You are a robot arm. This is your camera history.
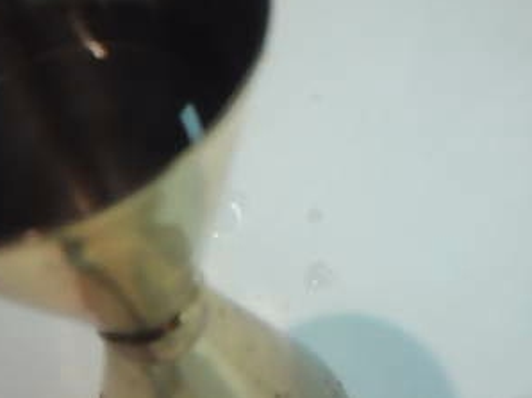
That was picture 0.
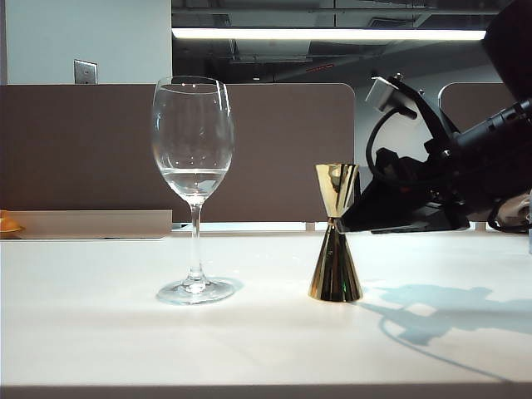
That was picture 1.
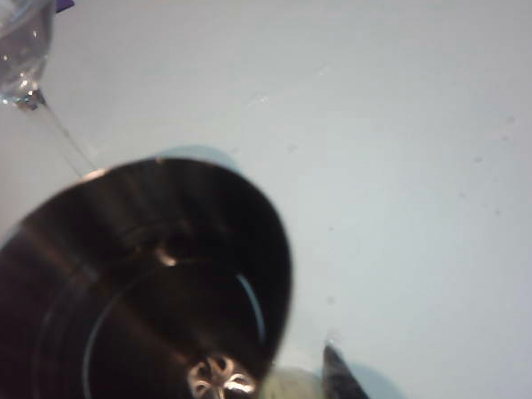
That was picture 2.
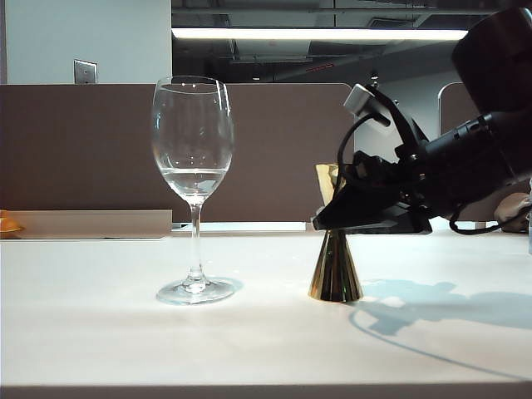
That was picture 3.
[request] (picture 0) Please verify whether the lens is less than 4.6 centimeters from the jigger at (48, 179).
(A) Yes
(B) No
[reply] (B)
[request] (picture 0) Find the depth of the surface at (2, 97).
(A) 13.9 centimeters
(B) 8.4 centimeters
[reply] (B)
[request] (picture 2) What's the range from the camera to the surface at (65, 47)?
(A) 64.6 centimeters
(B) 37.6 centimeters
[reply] (B)
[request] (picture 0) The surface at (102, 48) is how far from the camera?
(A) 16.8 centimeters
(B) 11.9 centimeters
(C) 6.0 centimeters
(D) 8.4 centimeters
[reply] (D)
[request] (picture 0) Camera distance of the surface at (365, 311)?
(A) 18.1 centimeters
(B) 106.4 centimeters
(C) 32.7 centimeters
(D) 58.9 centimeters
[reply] (A)
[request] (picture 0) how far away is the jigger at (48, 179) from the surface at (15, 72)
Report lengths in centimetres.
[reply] 1.2 centimeters
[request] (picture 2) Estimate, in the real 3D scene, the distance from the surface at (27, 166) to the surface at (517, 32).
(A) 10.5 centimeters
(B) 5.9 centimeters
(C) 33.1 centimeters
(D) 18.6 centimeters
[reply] (C)
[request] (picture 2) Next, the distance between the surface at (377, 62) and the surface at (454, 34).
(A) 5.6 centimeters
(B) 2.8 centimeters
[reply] (A)
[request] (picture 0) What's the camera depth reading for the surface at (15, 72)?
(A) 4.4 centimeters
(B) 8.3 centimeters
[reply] (B)
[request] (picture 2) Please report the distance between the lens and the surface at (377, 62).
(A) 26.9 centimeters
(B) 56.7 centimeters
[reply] (A)
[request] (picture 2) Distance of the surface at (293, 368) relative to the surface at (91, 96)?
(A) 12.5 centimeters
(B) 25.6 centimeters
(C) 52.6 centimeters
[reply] (B)
